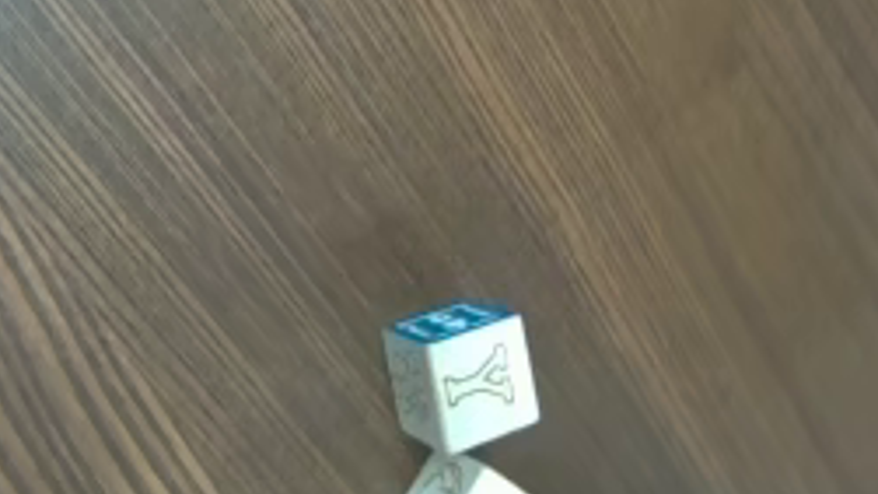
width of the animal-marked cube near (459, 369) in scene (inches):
1.5
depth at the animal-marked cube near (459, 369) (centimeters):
29.8
